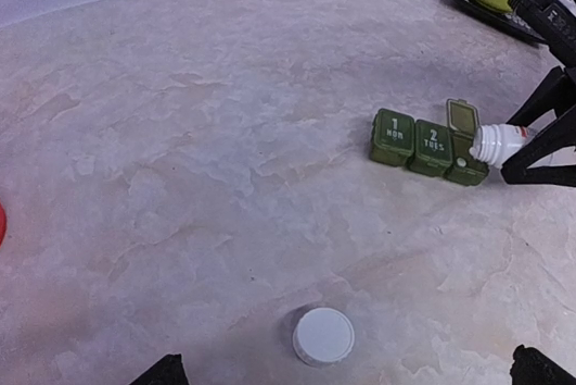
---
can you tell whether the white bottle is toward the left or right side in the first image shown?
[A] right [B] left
A
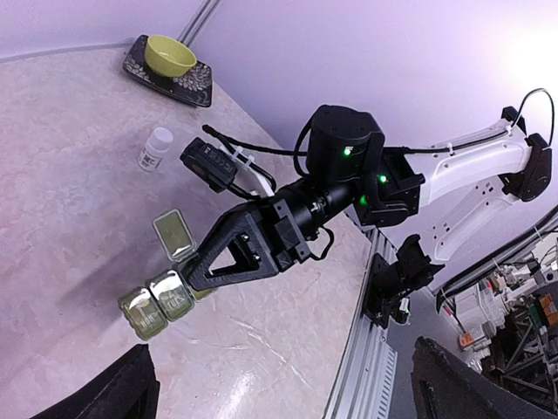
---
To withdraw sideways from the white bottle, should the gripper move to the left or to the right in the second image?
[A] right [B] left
A
